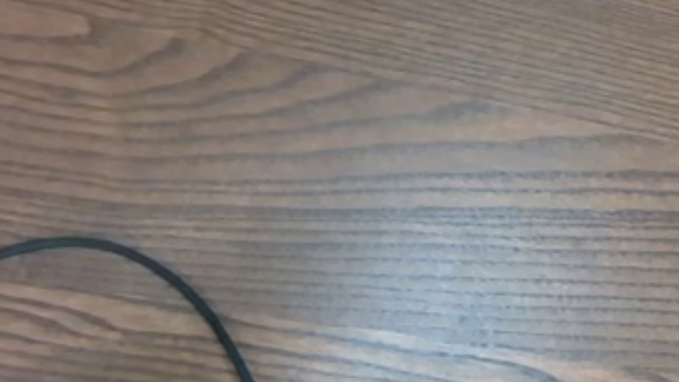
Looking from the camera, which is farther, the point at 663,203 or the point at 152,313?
the point at 663,203

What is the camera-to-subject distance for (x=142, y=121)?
0.33m

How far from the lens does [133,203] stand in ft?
1.04

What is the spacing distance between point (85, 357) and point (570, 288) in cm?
21.8

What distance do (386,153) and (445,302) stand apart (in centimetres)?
7.6

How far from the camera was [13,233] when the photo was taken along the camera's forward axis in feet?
1.03

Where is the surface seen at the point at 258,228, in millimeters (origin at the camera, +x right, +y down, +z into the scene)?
(-35, 18, 318)

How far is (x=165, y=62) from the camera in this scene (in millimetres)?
336

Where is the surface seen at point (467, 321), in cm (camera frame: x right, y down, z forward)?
(6.0, 6.1, 31.2)

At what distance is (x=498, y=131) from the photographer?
336mm

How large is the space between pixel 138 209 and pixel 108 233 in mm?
16

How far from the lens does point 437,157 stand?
13.03 inches

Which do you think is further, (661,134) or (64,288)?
(661,134)

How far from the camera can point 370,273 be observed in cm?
31.5

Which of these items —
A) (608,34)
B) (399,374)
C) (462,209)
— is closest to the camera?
(399,374)

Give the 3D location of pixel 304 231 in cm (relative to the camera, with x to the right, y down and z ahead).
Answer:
(-1.4, 1.9, 31.9)

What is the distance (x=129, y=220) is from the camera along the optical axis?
0.32 meters

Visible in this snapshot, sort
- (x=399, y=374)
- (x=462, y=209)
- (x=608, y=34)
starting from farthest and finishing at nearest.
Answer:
(x=608, y=34)
(x=462, y=209)
(x=399, y=374)

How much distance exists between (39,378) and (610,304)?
25.6 centimetres

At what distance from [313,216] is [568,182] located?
12.6cm

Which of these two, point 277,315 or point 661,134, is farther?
point 661,134

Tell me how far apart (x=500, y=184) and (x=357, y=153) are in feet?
0.23

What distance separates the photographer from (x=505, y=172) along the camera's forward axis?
1.085 ft
